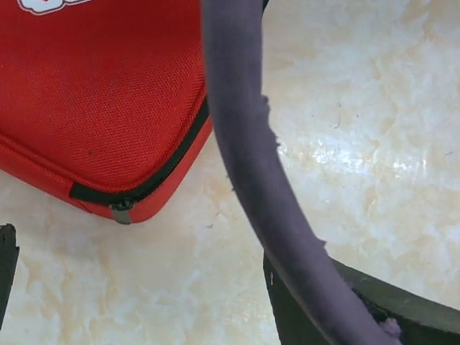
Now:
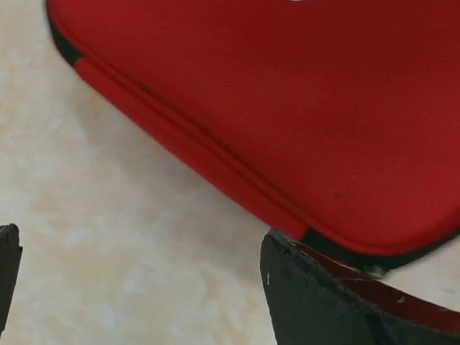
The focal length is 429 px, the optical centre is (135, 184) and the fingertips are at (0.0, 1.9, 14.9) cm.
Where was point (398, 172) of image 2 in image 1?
[127, 127]
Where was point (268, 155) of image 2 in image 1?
[36, 133]
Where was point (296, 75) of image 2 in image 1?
[49, 69]
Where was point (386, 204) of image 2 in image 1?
[123, 151]
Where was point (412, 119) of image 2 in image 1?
[129, 87]
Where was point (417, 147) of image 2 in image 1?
[137, 106]
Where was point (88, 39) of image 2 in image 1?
out of view
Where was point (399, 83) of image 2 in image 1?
[118, 64]
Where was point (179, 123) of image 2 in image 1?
out of view
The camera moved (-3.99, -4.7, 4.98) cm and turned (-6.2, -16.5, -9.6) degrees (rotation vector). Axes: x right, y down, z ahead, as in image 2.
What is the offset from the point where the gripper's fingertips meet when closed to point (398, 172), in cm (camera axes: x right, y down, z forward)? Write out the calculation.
In image 1: (127, 127)
Lens distortion: small
With the camera's turn undone = (127, 127) rotated by (6.2, 16.5, 9.6) degrees = (269, 86)
Parallax in x = 269 − 398 = -129 px
Pixels from centre = 269 − 135 = 134 px
Depth = (focal length × move right − pixels from centre × move ahead) / parallax = (429 × (-3.99) − 134 × 4.98) / (-129) = (-1711.71 − 667.32) / (-129) = -2379.03 / (-129) = 18.4 cm
Right of the camera = (x − centre x) × depth / focal length = (398 − 135) × 18.4 / 429 = 11.3 cm
Down from the camera = (y − centre y) × depth / focal length = (172 − 184) × 18.4 / 429 = -0.5 cm
Offset = (right, down, depth) − fingertips = (11.3, -0.5, 18.4) − (0.0, 1.9, 14.9) = (11.3, -2.4, 3.5) cm
Between the fingers? no
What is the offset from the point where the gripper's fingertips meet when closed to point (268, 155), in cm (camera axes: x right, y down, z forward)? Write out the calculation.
In image 1: (36, 133)
Lens distortion: small
With the camera's turn undone = (36, 133) rotated by (6.2, 16.5, 9.6) degrees = (174, 81)
Parallax in x = 174 − 268 = -94 px
Pixels from centre = 174 − 135 = 39 px
Depth = (focal length × move right − pixels from centre × move ahead) / parallax = (429 × (-3.99) − 39 × 4.98) / (-94) = (-1711.71 − 194.22) / (-94) = -1905.93 / (-94) = 20.3 cm
Right of the camera = (x − centre x) × depth / focal length = (268 − 135) × 20.3 / 429 = 6.3 cm
Down from the camera = (y − centre y) × depth / focal length = (155 − 184) × 20.3 / 429 = -1.4 cm
Offset = (right, down, depth) − fingertips = (6.3, -1.4, 20.3) − (0.0, 1.9, 14.9) = (6.3, -3.3, 5.4) cm
Between the fingers? no
